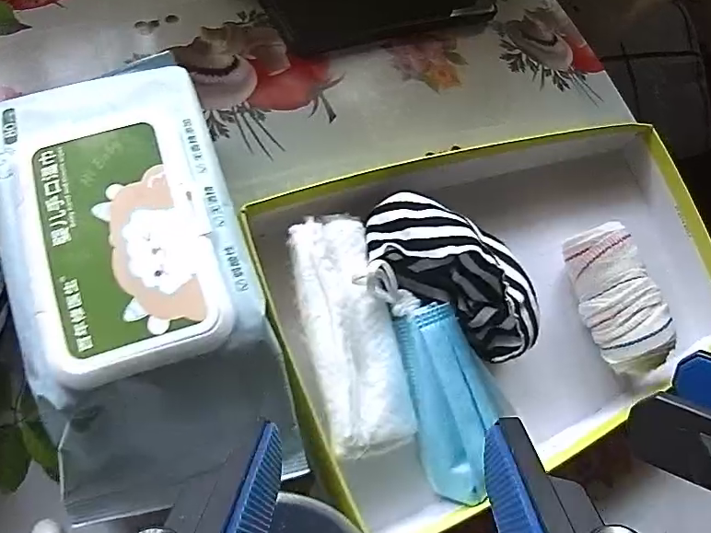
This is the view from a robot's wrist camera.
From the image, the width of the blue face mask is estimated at 37 millimetres.
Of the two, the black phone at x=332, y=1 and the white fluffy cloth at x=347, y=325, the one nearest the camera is the white fluffy cloth.
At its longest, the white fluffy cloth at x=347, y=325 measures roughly 101 millimetres.
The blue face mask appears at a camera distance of 226 millimetres.
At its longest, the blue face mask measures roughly 87 millimetres.
